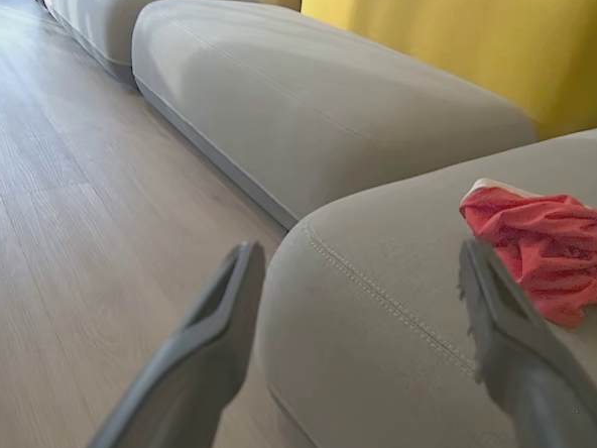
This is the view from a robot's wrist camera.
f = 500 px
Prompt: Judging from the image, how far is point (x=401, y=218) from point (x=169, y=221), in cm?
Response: Straight line: 70.0 centimeters.

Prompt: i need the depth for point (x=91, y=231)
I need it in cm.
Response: Around 108.2 centimeters.

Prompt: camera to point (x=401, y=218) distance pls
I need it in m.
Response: Estimated at 0.559 meters.

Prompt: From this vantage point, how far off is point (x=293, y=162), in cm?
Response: Somewhere near 96.1 centimeters.

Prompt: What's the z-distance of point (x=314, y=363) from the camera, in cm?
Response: Estimated at 54.5 centimeters.

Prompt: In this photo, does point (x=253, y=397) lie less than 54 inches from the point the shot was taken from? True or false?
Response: True.

